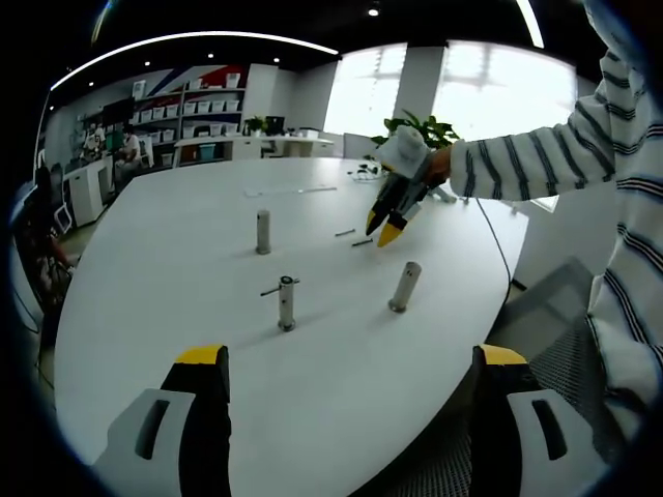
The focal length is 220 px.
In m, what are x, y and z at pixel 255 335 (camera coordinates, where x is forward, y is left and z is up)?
(0.198, 0.093, -0.084)

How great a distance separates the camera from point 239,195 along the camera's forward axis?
516 millimetres

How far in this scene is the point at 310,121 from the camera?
4224mm

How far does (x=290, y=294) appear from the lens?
0.191 meters

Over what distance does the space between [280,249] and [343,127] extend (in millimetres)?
3984

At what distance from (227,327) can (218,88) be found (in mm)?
5317

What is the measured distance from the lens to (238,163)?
0.875 metres

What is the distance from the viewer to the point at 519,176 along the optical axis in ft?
0.794

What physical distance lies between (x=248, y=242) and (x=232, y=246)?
2.8 centimetres

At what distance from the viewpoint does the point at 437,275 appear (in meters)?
0.354

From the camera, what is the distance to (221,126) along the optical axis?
366.1 cm

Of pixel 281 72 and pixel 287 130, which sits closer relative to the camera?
pixel 287 130

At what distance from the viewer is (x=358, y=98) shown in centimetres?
314.0

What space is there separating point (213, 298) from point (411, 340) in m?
0.238

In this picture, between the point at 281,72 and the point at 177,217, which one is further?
the point at 281,72

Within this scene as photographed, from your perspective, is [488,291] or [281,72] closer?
[488,291]

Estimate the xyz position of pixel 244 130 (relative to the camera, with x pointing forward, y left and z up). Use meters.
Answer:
(2.844, 1.637, 1.960)
